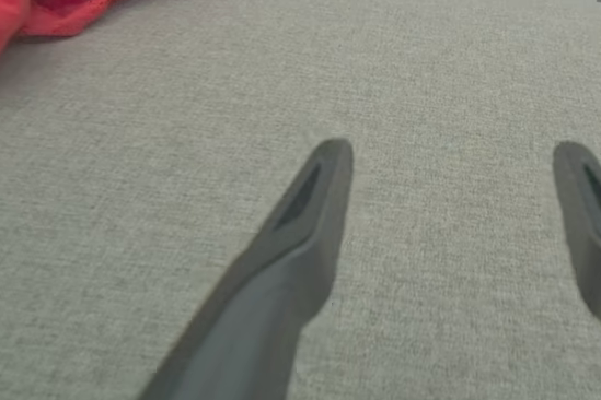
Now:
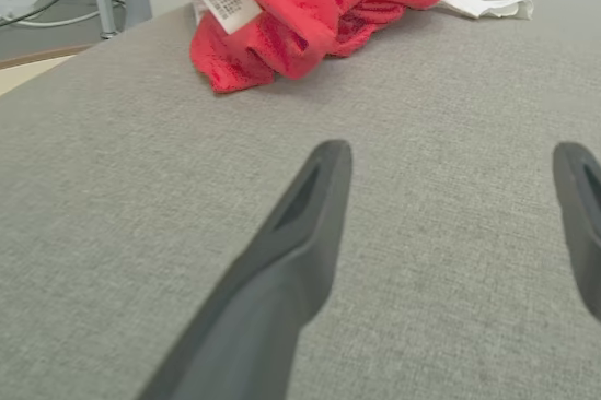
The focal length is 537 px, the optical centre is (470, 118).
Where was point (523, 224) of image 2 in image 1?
hidden
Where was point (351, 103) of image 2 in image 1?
[60, 102]
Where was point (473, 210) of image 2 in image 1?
[207, 238]
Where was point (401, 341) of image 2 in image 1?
out of view
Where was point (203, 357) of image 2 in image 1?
on the gripper
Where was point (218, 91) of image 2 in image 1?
out of view
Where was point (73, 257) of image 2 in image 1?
out of view
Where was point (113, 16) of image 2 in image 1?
out of view
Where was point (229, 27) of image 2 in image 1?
out of view
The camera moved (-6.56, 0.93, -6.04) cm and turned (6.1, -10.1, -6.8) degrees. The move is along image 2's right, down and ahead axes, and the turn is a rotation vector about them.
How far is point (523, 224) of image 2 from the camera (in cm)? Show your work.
In image 1: hidden, so can't triangulate
Depth ≈ 25.1 cm
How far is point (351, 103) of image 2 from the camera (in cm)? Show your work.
In image 1: (60, 102)
Lens distortion: too large to triangulate
Depth ≈ 32.0 cm
